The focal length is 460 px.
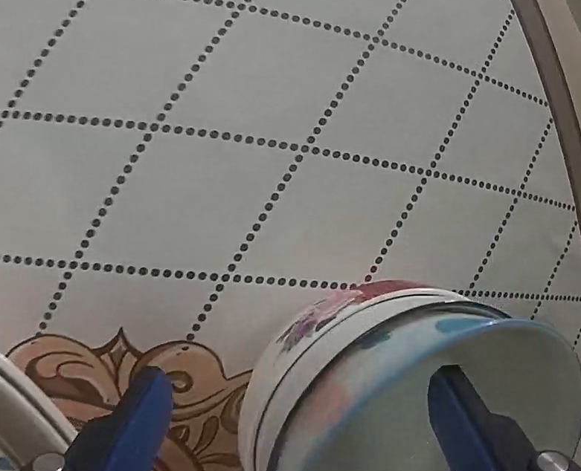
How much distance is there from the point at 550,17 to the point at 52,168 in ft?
0.912

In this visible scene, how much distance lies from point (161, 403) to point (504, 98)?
216 mm

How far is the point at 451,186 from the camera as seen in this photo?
0.692 feet

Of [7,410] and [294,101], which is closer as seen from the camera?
[7,410]

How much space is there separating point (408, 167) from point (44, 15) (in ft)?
0.561

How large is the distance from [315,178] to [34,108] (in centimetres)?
11.9

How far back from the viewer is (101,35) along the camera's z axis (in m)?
0.156

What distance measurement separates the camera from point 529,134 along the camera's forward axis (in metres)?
0.224

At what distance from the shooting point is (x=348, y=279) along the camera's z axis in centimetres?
20.0

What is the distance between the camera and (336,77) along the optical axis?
18.7 cm

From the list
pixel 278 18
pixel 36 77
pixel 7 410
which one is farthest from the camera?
pixel 278 18

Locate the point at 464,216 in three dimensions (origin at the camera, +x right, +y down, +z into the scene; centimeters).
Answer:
(8.6, -1.0, 21.5)

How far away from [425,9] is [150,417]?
0.207 m

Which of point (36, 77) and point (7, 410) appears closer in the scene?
point (7, 410)

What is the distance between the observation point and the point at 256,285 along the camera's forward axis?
187 millimetres

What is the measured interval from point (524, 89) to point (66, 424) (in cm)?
26.8

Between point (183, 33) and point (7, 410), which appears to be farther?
point (183, 33)

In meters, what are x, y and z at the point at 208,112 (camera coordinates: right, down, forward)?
(-0.032, -0.048, 0.173)

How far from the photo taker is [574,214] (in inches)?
9.54

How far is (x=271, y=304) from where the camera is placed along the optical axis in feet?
0.624

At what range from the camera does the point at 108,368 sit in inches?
6.75

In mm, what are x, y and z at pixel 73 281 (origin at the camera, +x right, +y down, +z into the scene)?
(-85, 18, 164)

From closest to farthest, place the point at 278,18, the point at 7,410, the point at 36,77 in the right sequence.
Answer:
the point at 7,410 < the point at 36,77 < the point at 278,18
